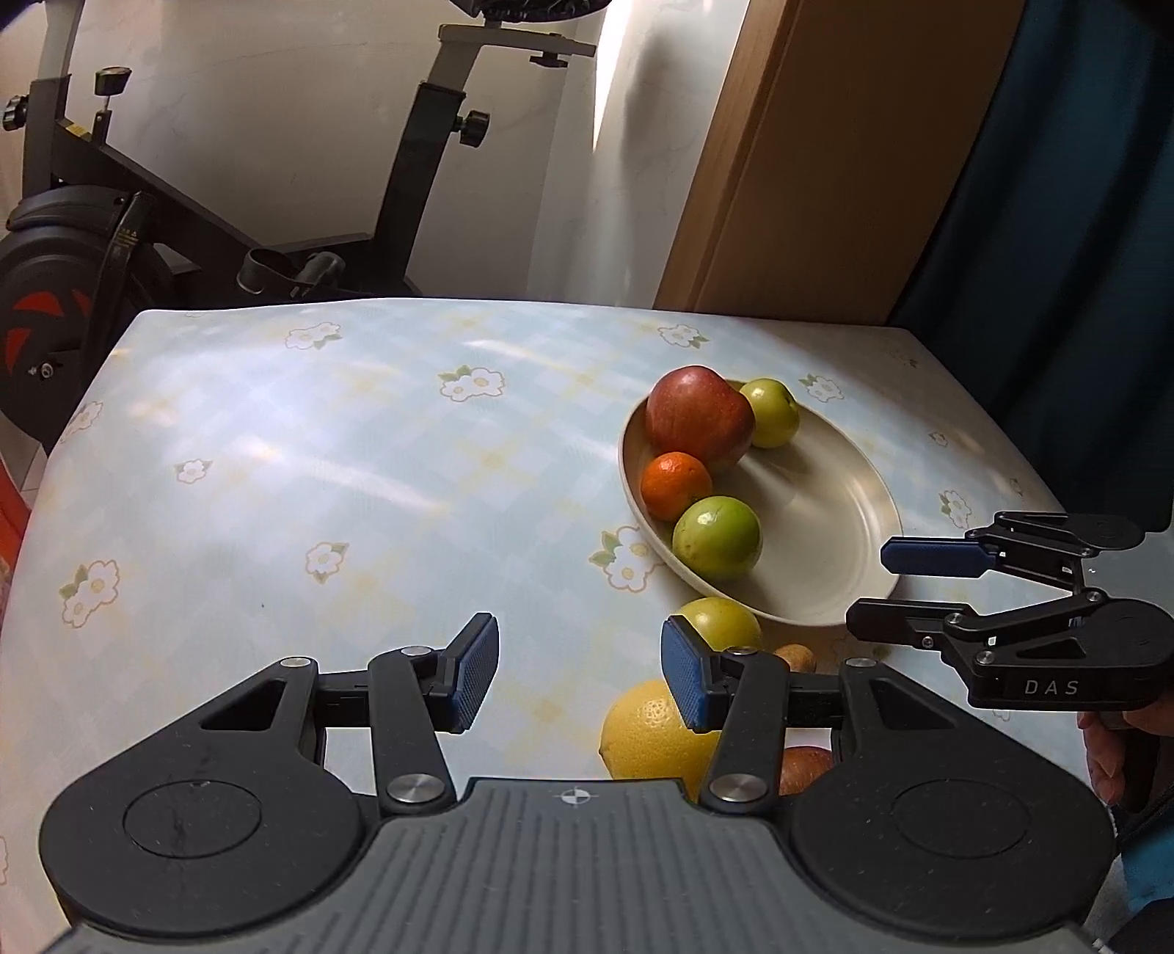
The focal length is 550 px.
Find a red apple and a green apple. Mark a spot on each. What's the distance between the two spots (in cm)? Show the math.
Red apple: pixel (698, 415), depth ≈ 30.7 cm
Green apple: pixel (776, 412), depth ≈ 34.8 cm
Offset in the image plane ≈ 6.5 cm
Depth offset = 34.8 - 30.7 = 4.1 cm
Distance = sqrt(offset in the image plane^2 + depth offset^2) = sqrt(6.5^2 + 4.1^2) = 7.7 cm
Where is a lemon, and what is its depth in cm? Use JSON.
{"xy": [646, 740], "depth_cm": 18.6}
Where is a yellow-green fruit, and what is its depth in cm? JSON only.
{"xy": [723, 621], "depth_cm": 23.0}
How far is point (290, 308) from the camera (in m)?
0.400
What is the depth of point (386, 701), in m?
0.083
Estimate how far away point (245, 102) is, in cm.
62.4
